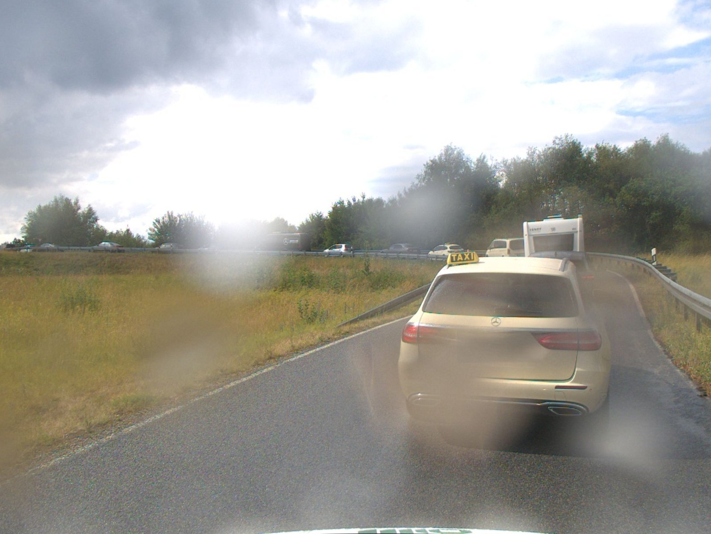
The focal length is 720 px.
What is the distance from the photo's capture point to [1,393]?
28.6 ft

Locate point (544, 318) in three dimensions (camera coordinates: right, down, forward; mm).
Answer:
(1479, 384, 5570)

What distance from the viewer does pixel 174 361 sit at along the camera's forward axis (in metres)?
11.2

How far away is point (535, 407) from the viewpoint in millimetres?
5495

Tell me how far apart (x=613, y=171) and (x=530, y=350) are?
6836 centimetres

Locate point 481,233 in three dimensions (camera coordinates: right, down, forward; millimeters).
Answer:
(12679, -3220, 72005)

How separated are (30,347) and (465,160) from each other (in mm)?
67087

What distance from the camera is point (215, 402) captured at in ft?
25.4

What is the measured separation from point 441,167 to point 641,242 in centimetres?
2205

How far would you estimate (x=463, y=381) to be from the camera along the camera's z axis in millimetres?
5641

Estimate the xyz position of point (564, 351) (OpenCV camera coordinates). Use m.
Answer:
(1.60, 0.62, 5.47)

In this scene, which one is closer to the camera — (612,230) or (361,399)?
(361,399)

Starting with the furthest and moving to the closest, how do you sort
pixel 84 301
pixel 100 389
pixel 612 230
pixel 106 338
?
pixel 612 230
pixel 84 301
pixel 106 338
pixel 100 389

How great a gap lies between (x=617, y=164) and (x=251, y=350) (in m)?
63.8

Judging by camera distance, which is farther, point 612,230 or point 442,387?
point 612,230

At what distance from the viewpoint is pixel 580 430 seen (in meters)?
5.40

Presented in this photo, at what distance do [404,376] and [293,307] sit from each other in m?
15.5

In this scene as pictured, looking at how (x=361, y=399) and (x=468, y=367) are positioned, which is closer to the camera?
(x=468, y=367)

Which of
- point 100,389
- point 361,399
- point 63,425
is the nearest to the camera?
point 63,425

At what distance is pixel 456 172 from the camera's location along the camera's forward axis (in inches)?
3032

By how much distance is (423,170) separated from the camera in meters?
78.4

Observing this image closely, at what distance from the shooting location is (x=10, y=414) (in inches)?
297

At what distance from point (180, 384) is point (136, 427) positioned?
1.94m
